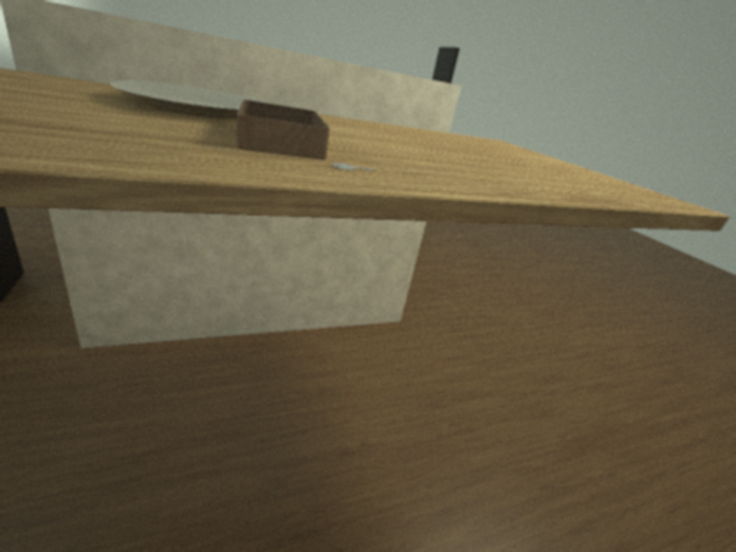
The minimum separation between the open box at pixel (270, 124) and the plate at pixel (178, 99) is 0.8 centimeters.
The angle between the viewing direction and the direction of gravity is 62°.
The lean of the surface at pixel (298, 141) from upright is 0°.
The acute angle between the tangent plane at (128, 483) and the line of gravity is 90°.
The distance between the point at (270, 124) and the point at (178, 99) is 38.3 centimeters.
